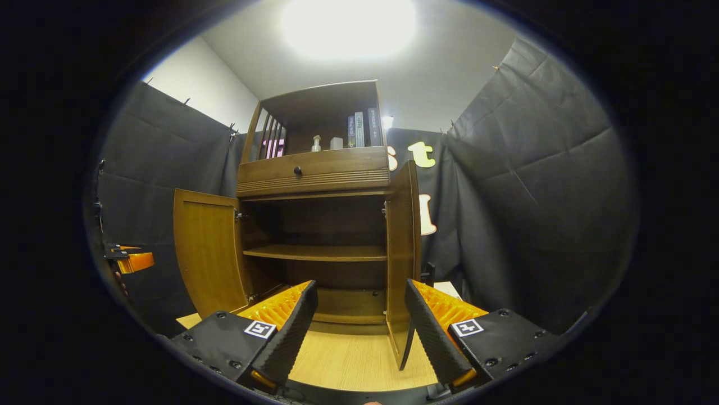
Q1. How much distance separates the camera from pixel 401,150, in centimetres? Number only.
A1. 135.2

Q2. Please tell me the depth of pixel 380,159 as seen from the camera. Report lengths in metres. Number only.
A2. 0.538

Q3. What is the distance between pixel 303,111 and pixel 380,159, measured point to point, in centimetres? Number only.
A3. 58.3

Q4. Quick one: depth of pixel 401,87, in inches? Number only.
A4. 58.9

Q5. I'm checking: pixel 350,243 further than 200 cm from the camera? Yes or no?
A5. no

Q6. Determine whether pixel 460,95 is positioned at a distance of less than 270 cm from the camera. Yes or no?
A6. yes

